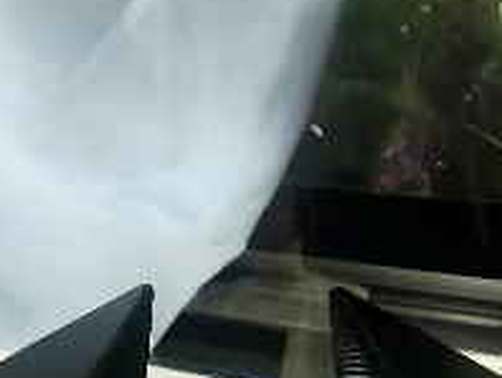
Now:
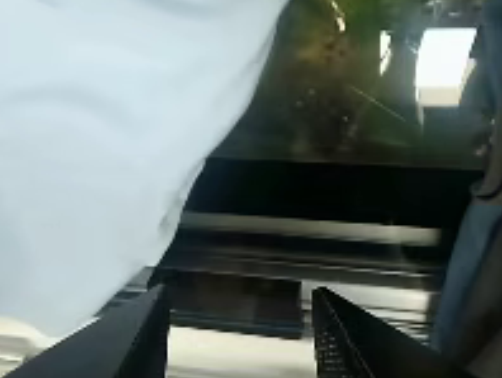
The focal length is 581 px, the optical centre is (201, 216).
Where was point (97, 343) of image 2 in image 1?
on the gripper
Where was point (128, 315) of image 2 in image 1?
on the gripper
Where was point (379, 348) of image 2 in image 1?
on the gripper
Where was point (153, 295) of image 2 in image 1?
on the gripper
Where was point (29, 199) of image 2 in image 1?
out of view
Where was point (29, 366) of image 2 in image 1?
on the gripper
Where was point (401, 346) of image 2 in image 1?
on the gripper
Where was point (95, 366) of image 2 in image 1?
on the gripper
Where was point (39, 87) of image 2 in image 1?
out of view
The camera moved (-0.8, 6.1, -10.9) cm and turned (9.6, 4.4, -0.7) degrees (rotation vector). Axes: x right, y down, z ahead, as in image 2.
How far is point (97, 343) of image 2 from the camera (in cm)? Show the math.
Same point in image 1: it moves with the camera, so can't triangulate
Estimated depth ≈ 12.2 cm
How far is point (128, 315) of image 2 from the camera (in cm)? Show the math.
Same point in image 1: it moves with the camera, so can't triangulate
Estimated depth ≈ 14.1 cm
